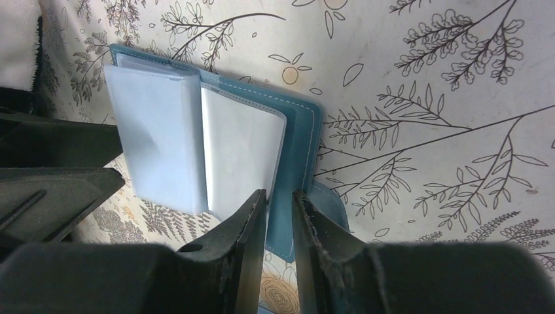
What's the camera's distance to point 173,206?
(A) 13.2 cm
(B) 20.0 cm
B
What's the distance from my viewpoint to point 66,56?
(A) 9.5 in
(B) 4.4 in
A
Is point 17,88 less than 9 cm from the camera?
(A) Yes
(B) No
B
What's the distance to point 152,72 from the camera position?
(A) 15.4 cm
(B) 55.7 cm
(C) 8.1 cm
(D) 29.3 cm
A
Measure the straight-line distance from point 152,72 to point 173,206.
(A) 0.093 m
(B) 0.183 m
A
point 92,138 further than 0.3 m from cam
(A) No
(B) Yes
A
